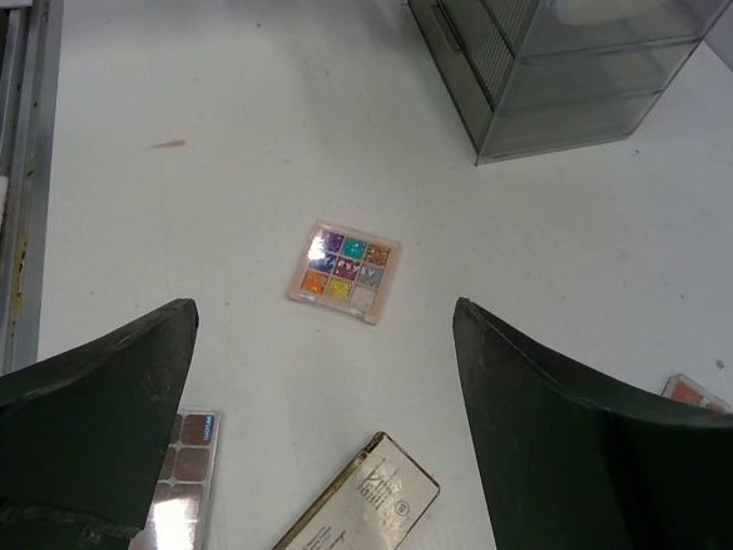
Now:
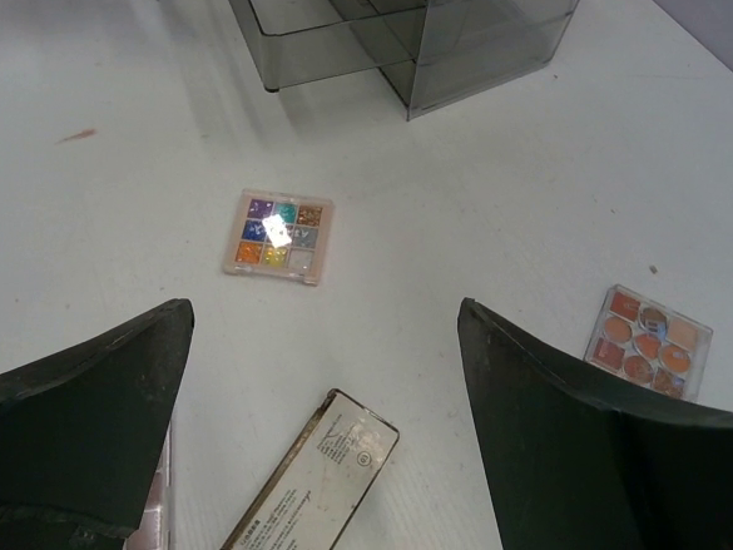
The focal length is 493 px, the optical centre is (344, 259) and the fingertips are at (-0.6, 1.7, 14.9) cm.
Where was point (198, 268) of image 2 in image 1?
[264, 290]
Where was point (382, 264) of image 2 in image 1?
[442, 315]
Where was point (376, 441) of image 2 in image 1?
[416, 492]
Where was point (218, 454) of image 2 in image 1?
[259, 476]
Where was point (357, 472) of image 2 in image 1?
[394, 521]
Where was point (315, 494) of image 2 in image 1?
[349, 535]
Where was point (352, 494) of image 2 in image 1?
[386, 542]
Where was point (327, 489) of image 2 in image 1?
[362, 532]
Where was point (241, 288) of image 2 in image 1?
[302, 316]
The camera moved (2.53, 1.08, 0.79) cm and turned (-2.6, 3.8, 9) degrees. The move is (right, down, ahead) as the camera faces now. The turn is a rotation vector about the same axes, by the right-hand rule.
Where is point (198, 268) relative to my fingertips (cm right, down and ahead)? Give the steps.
Match in image 1: (264, 290)
Lens distortion: small
Without the rotation = (264, 290) rotated by (2.6, -3.8, -9) degrees = (235, 283)
Parallax in x = 235 - 198 = 37 px
Pixels from centre = 235 - 344 = -109 px
Depth = (focal length * move right - pixels from centre * move ahead) / parallax = (493 * 2.53 - (-109) * 0.79) / 37 = (1247.29 - (-86.11)) / 37 = 1333.4 / 37 = 36.0 cm
Right of the camera = (x - centre x) * depth / focal length = (198 - 344) * 36.0 / 493 = -10.7 cm
Down from the camera = (y - centre y) * depth / focal length = (268 - 259) * 36.0 / 493 = 0.7 cm
From the fingertips = (right, down, depth) - fingertips = (-10.7, 0.7, 36.0) - (-0.6, 1.7, 14.9) = (-10.1, -1.0, 21.1) cm
Is that point where the fingertips would close? no
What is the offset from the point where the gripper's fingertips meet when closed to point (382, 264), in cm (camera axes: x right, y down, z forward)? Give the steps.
Match in image 1: (442, 315)
Lens distortion: small
Without the rotation = (442, 315) rotated by (2.6, -3.8, -9) degrees = (414, 279)
Parallax in x = 414 - 382 = 32 px
Pixels from centre = 414 - 344 = 70 px
Depth = (focal length * move right - pixels from centre * move ahead) / parallax = (493 * 2.53 - 70 * 0.79) / 32 = (1247.29 - 55.3) / 32 = 1191.99 / 32 = 37.2 cm
Right of the camera = (x - centre x) * depth / focal length = (382 - 344) * 37.2 / 493 = 2.9 cm
Down from the camera = (y - centre y) * depth / focal length = (264 - 259) * 37.2 / 493 = 0.4 cm
From the fingertips = (right, down, depth) - fingertips = (2.9, 0.4, 37.2) - (-0.6, 1.7, 14.9) = (3.5, -1.3, 22.3) cm
Is that point where the fingertips would close? no
